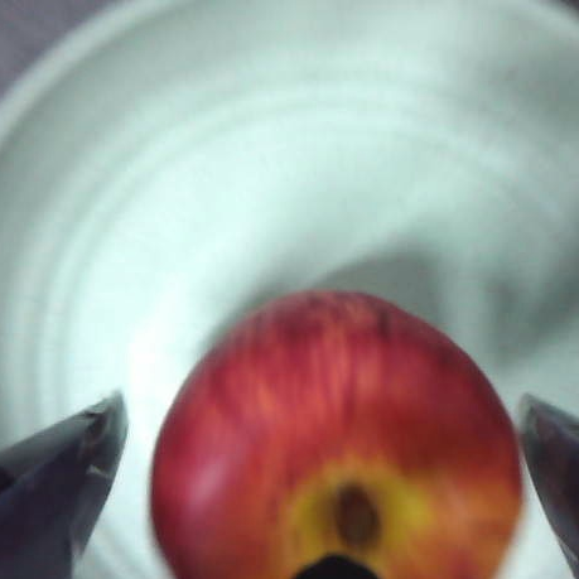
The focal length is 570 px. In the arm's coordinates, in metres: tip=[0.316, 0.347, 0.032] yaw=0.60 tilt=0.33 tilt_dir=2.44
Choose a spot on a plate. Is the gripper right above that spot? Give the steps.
Plate: pixel (293, 165)
Spot straight below the gripper: (326, 410)
Gap right in the image: about -0.010 m
Gap up in the image: about 0.059 m
Image right, in the arm's axes = (cos(yaw), sin(yaw)) = (cos(0.60), sin(0.60)) = (0.825, 0.565)
Image up, in the arm's axes = (-sin(yaw), cos(yaw)) = (-0.565, 0.825)
Move = gap right * image right + gap up * image up = -0.010 * (0.825, 0.565) + 0.059 * (-0.565, 0.825) = (-0.042, 0.043) m
Goal = tip + move = (0.316, 0.347) + (-0.042, 0.043) = (0.274, 0.390) m
Distance to move = sqrt((-0.042)^2 + 0.043^2) = 0.060 m
Lined up (within 0.02 m)? 0.060 >= 0.02, so no
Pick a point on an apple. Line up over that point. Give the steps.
Apple: pixel (336, 447)
Spot straight below the gripper: (326, 410)
Gap right in the image: about 0.006 m
Gap up in the image: about 0.007 m, ignoring height (the point only appears below the landing spot because of the viewpoint)
Image right, in the arm's axes = (cos(yaw), sin(yaw)) = (cos(0.60), sin(0.60)) = (0.825, 0.565)
Image up, in the arm's axes = (-sin(yaw), cos(yaw)) = (-0.565, 0.825)
Move = gap right * image right + gap up * image up = 0.006 * (0.825, 0.565) + 0.007 * (-0.565, 0.825) = (0.001, 0.009) m
Goal = tip + move = (0.316, 0.347) + (0.001, 0.009) = (0.317, 0.356) m
Distance to move = sqrt(0.001^2 + 0.009^2) = 0.009 m
Lined up before the move (within 0.02 m)? 0.009 < 0.02, so yes
